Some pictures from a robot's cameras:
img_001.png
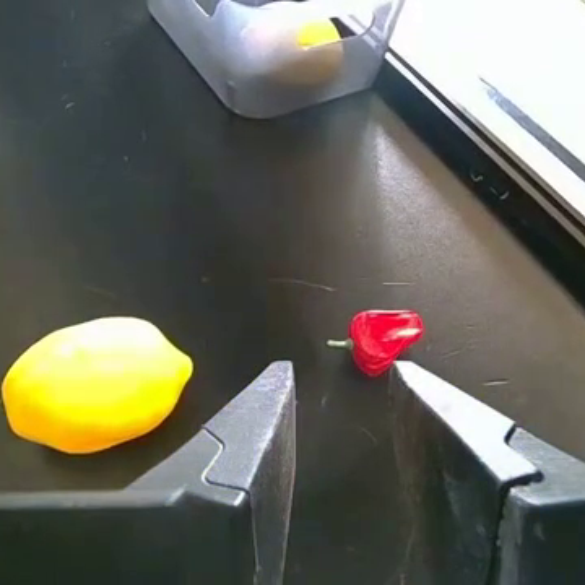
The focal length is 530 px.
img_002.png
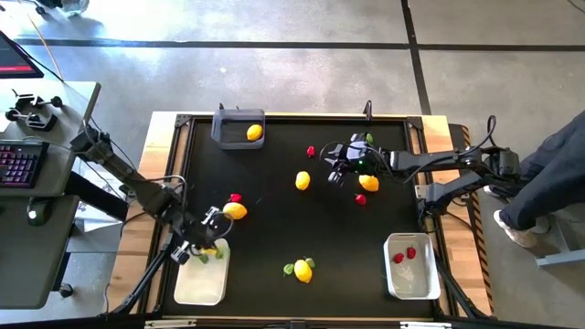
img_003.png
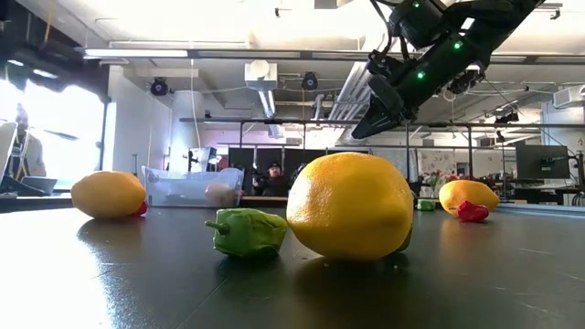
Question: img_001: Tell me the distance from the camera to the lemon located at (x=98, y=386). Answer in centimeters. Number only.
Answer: 19.2

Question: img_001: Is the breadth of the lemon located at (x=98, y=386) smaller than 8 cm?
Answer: Yes

